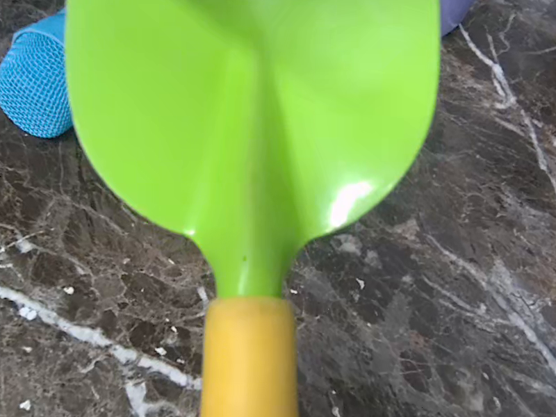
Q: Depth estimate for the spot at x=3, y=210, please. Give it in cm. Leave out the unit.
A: 23.8
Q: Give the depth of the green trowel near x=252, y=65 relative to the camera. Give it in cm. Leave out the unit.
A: 9.7
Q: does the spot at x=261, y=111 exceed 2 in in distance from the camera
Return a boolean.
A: true
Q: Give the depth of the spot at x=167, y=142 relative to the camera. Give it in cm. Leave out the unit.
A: 9.4
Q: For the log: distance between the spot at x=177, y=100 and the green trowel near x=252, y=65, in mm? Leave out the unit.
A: 16
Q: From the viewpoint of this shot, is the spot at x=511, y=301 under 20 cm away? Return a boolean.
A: false
